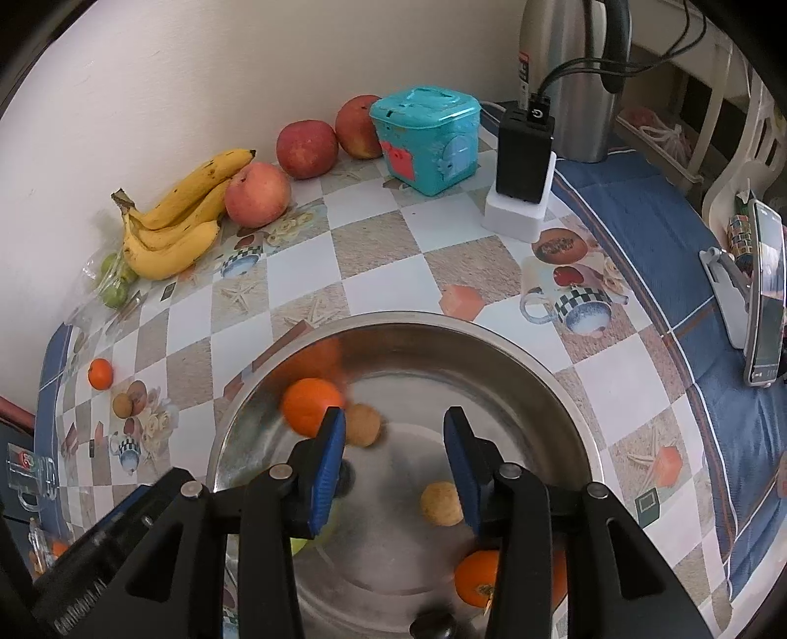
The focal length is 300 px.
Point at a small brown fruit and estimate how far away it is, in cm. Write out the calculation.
Position in the image: (364, 422)
Opposite edges: (363, 404), (363, 447)
Apparent size = 447 - 404 = 43 px
Physical size ≈ 2.6 cm
Depth = focal length · physical size / apparent size = 300 · 2.6 / 43 = 18.1 cm
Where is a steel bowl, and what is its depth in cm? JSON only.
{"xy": [378, 564], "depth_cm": 14.7}
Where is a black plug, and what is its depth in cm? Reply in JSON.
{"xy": [526, 131], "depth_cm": 14.7}
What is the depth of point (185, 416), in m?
0.213
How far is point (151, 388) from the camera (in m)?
0.234
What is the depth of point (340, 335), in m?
0.179
